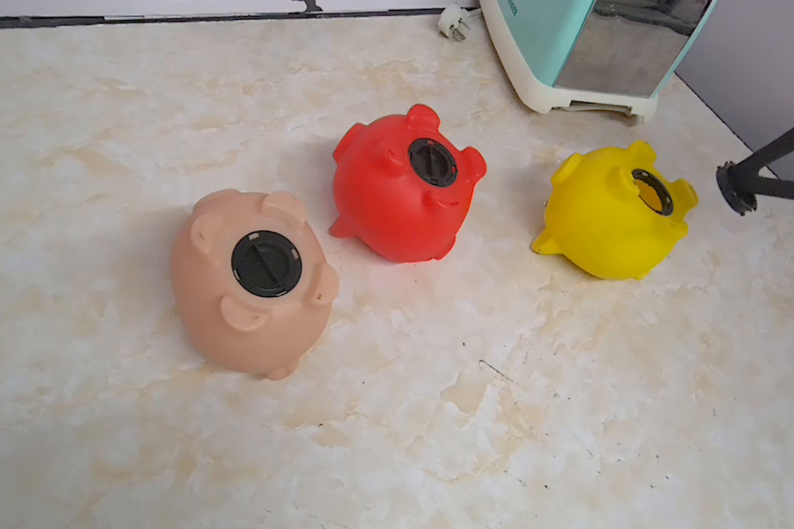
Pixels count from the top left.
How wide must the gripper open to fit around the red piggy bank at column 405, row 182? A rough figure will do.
It measures about 115 mm.
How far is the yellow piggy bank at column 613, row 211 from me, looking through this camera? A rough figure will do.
I'd estimate 422 mm.
